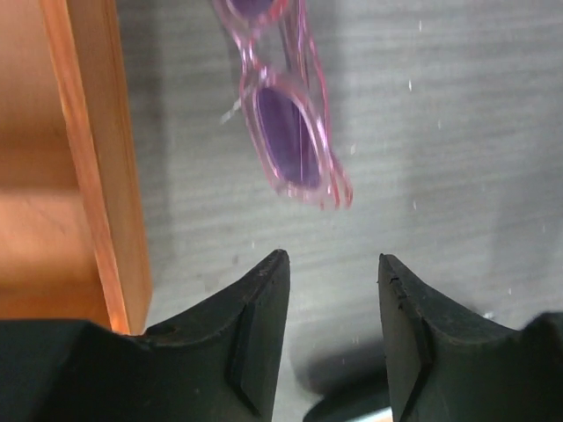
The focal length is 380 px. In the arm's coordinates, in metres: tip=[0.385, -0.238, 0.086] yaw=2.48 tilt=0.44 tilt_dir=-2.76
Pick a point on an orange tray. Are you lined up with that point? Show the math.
Orange tray: pixel (98, 158)
Where the gripper would land: (305, 192)
Error right in the picture ≈ -0.077 m
Error up in the picture ≈ 0.042 m
Picture right, in the arm's axes = (cos(yaw), sin(yaw)) = (cos(2.48), sin(2.48)) = (-0.789, 0.614)
Picture up, in the arm's axes = (-sin(yaw), cos(yaw)) = (-0.614, -0.789)
Move = error right × picture right + error up × picture up = -0.077 × (-0.789, 0.614) + 0.042 × (-0.614, -0.789) = (0.035, -0.080) m
New position = tip + move = (0.385, -0.238) + (0.035, -0.080) = (0.420, -0.318) m
Distance to move = √(0.035² + (-0.080)²) = 0.087 m
Lined up (within 0.02 m)? 0.087 ≥ 0.02, so no
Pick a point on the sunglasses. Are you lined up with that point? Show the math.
Sunglasses: pixel (290, 141)
Where the gripper would land: (305, 192)
Error right in the picture ≈ -0.006 m
Error up in the picture ≈ 0.029 m
Picture right, in the arm's axes = (cos(yaw), sin(yaw)) = (cos(2.48), sin(2.48)) = (-0.789, 0.614)
Picture up, in the arm's axes = (-sin(yaw), cos(yaw)) = (-0.614, -0.789)
Move = error right × picture right + error up × picture up = -0.006 × (-0.789, 0.614) + 0.029 × (-0.614, -0.789) = (-0.013, -0.027) m
New position = tip + move = (0.385, -0.238) + (-0.013, -0.027) = (0.372, -0.265) m
Distance to move = √((-0.013)² + (-0.027)²) = 0.030 m
Lined up (within 0.02 m)? 0.030 ≥ 0.02, so no
